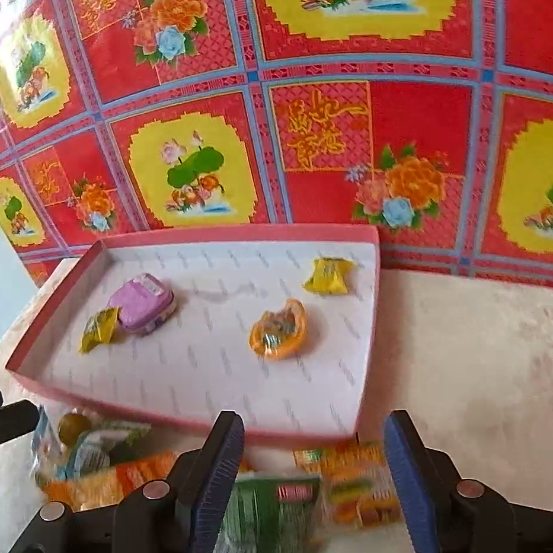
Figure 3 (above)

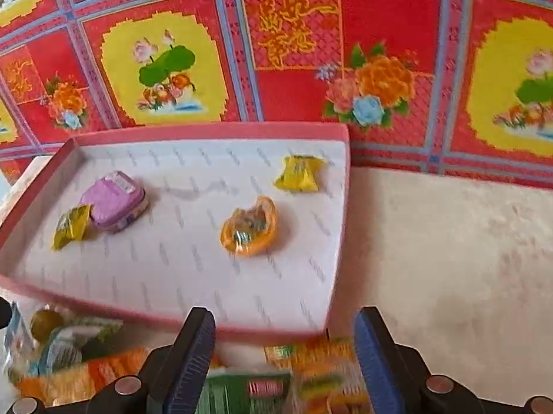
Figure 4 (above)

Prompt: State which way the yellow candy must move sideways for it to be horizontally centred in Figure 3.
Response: Right.

